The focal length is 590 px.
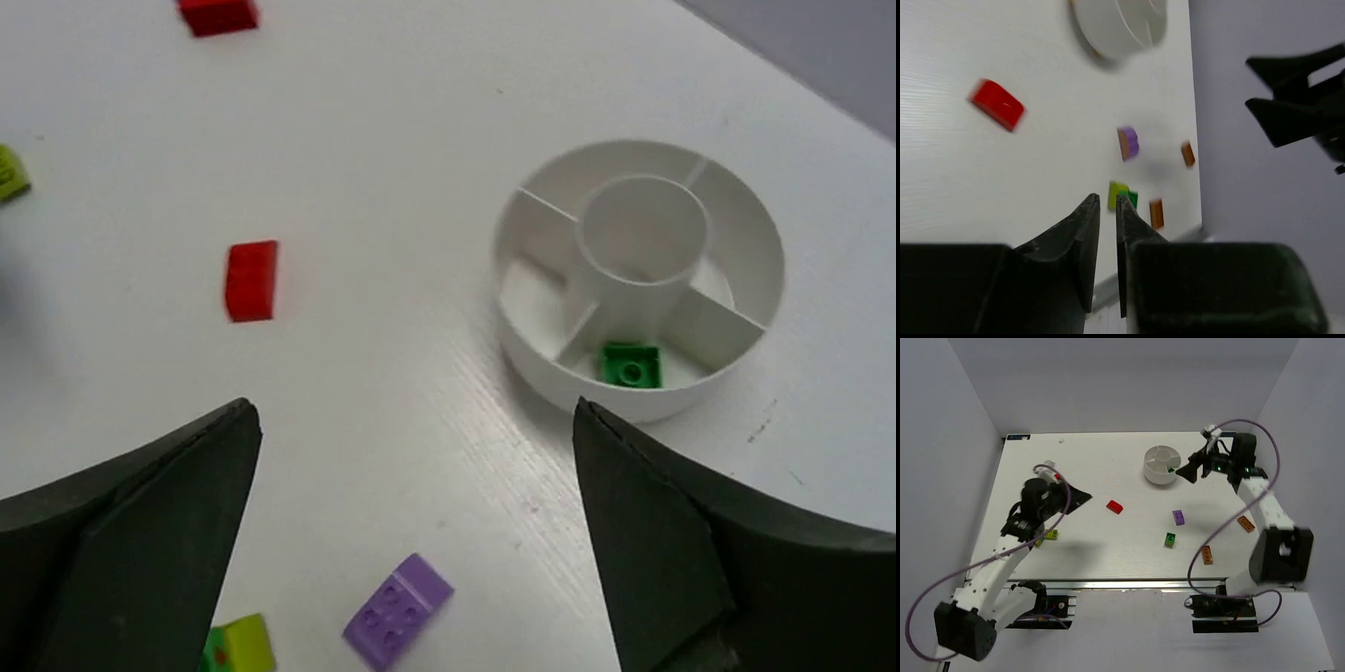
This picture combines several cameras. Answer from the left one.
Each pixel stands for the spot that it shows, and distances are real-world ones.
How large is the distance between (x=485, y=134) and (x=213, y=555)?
40.6cm

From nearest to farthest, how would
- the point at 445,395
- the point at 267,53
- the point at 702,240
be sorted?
the point at 702,240
the point at 445,395
the point at 267,53

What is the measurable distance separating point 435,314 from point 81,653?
1.115 feet

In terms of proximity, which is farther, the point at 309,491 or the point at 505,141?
the point at 505,141

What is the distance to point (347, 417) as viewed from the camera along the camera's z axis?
0.387 meters

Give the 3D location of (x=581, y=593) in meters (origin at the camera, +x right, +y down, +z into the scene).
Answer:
(0.076, 0.146, 0.330)

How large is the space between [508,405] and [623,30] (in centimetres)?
33.2

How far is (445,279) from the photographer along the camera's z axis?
0.418 meters

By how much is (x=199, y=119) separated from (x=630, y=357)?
16.30 inches

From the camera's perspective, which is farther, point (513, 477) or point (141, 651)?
point (513, 477)

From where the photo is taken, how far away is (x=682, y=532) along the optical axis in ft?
0.276

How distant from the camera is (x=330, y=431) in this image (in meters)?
0.384

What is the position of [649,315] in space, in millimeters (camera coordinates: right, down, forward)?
(103, -10, 302)

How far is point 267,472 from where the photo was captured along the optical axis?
14.91 inches

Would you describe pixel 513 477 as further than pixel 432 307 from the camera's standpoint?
No

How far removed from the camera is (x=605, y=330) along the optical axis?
0.322m

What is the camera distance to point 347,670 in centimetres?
32.8

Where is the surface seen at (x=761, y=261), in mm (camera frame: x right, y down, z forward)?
(168, -40, 316)

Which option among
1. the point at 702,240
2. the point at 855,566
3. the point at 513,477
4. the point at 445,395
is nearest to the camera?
the point at 855,566

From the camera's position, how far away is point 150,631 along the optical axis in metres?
0.094

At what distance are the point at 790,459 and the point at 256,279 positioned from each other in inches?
14.29

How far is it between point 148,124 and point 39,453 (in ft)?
0.959

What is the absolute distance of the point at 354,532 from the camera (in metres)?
0.357
